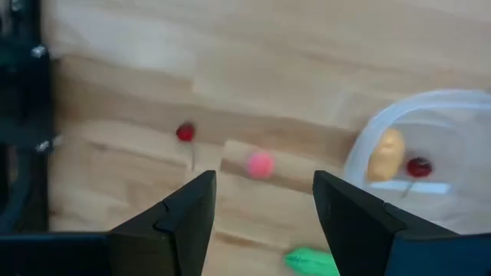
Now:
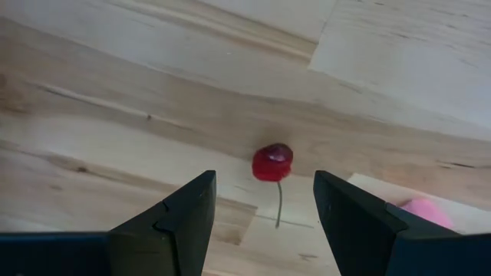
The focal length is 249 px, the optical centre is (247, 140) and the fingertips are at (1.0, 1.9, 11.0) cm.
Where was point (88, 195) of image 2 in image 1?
[106, 164]
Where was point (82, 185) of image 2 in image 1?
[103, 158]
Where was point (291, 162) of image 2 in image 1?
[193, 133]
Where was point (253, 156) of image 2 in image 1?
[177, 132]
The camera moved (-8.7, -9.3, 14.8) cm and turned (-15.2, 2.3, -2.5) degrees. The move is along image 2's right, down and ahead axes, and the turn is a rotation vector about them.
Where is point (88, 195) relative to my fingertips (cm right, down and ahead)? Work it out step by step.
Same point in image 1: (106, 164)
Lens distortion: small
Corrected for the turn = (106, 164) rotated by (15.2, -2.3, 2.5) degrees = (91, 91)
Shift in y = 91 − 195 = -104 px
Pixels from centre = 91 − 140 = -49 px
Depth = (focal length × move down − pixels from centre × move ahead) ÷ shift = (249 × (-9.3) − (-49) × 14.8) ÷ (-104) = (-2315.7 − (-725.2)) ÷ (-104) = -1590.5 ÷ (-104) = 15.3 cm
Right of the camera = (x − centre x) × depth ÷ focal length = (88 − 247) × 15.3 ÷ 249 = -9.8 cm
Down from the camera = (y − centre y) × depth ÷ focal length = (195 − 140) × 15.3 ÷ 249 = 3.4 cm
From the fingertips = (right, down, depth) − fingertips = (-9.8, 3.4, 15.3) − (1.0, 1.9, 11.0) = (-10.8, 1.5, 4.3) cm
Between the fingers? no
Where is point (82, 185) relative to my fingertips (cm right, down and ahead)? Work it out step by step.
Same point in image 1: (103, 158)
Lens distortion: small
Corrected for the turn = (103, 158) rotated by (15.2, -2.3, 2.5) degrees = (87, 84)
Shift in y = 84 − 185 = -101 px
Pixels from centre = 84 − 140 = -56 px
Depth = (focal length × move down − pixels from centre × move ahead) ÷ shift = (249 × (-9.3) − (-56) × 14.8) ÷ (-101) = (-2315.7 − (-828.8)) ÷ (-101) = -1486.9 ÷ (-101) = 14.7 cm
Right of the camera = (x − centre x) × depth ÷ focal length = (82 − 247) × 14.7 ÷ 249 = -9.7 cm
Down from the camera = (y − centre y) × depth ÷ focal length = (185 − 140) × 14.7 ÷ 249 = 2.7 cm
From the fingertips = (right, down, depth) − fingertips = (-9.7, 2.7, 14.7) − (1.0, 1.9, 11.0) = (-10.7, 0.8, 3.7) cm
Between the fingers? no
